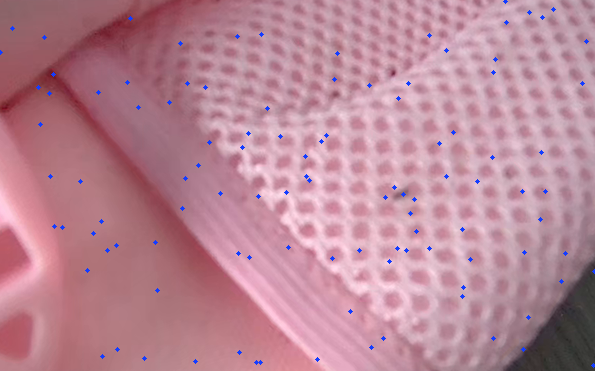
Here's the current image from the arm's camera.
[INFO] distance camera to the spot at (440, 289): 0.063 m
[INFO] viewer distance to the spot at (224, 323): 0.064 m
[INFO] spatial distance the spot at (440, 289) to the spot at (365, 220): 0.012 m
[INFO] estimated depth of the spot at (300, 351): 0.066 m
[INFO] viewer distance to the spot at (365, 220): 0.065 m
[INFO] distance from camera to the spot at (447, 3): 0.083 m
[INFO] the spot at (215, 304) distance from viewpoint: 0.064 m
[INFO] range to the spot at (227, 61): 0.069 m
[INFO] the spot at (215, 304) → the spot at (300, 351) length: 0.013 m
